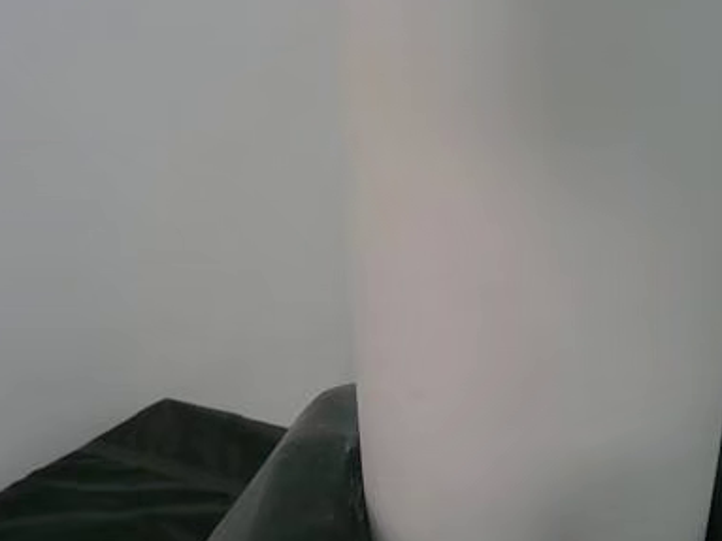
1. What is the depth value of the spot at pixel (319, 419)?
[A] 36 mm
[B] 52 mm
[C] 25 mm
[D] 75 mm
D
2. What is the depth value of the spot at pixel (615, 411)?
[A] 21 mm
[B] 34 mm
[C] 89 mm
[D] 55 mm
D
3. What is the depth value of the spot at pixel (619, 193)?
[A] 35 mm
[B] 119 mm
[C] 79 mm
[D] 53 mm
D
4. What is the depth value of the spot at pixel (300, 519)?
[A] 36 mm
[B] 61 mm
B
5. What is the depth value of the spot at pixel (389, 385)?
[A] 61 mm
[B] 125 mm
A
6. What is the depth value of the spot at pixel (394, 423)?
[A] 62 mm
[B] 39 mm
A
